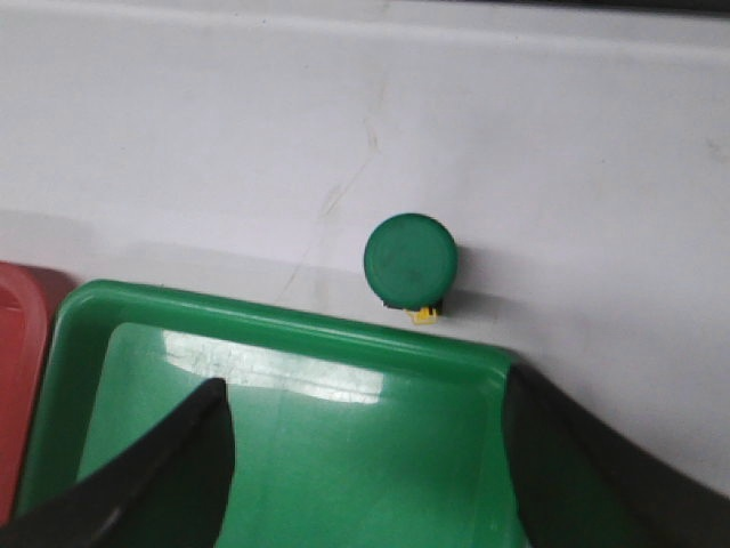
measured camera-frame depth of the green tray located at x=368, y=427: 11.5 inches.
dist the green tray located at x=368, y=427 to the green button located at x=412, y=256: 4.4 inches.
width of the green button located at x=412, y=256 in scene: 1.5 inches.
